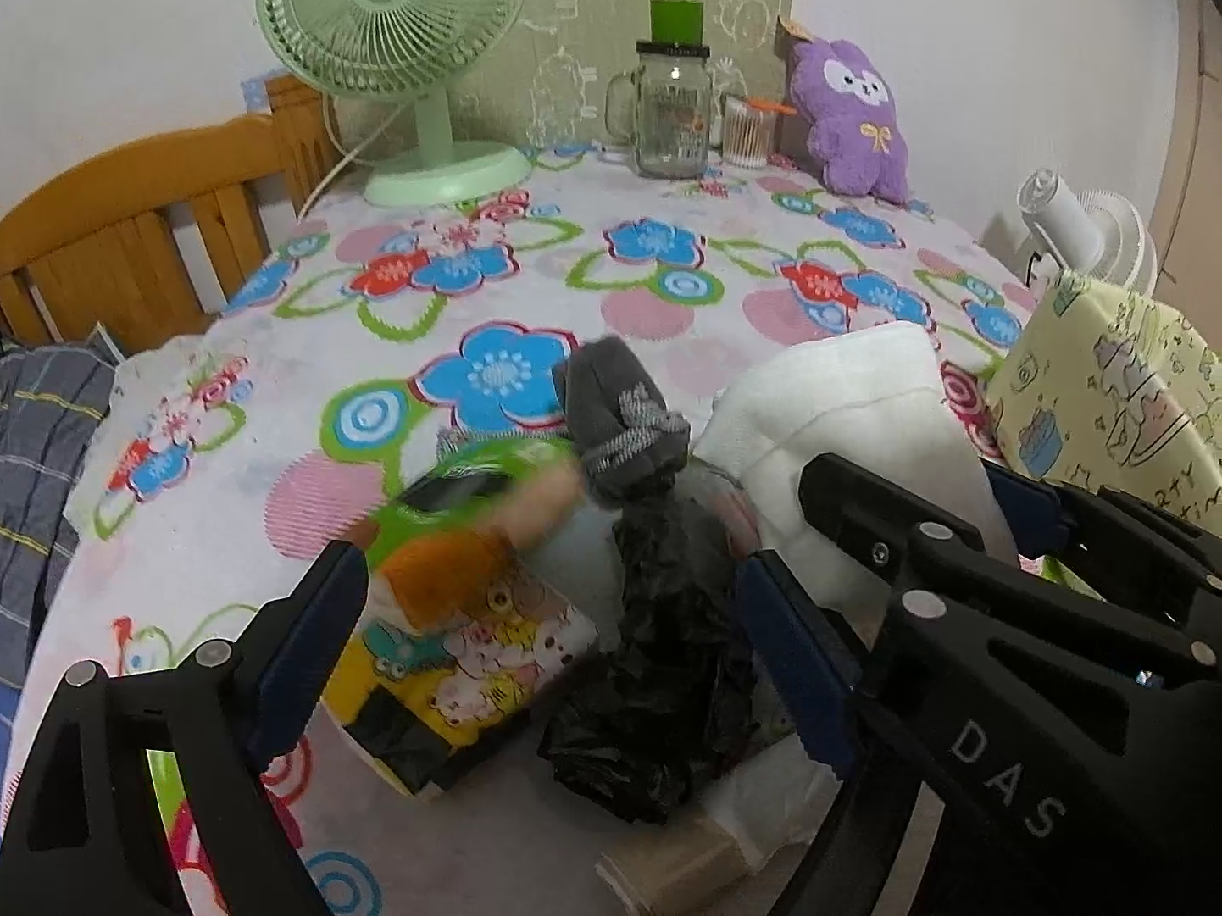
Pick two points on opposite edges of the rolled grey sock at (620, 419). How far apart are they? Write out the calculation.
Real size ~ 3.6 cm
Endpoints: (568, 438), (666, 404)
Size in pixels = sqrt((666 - 568)**2 + (438 - 404)**2) = 104 px
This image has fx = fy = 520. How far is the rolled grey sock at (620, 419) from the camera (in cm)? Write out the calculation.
Distance from the camera = focal length * real size / size in pixels = 520 * 3.6 / 104 = 18.0 cm
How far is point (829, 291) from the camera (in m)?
0.31
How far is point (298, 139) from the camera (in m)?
0.50
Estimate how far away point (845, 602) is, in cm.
10.8
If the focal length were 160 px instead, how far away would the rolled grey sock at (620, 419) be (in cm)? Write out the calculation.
Distance from the camera = focal length * real size / size in pixels = 160 * 3.6 / 104 = 5.5 cm
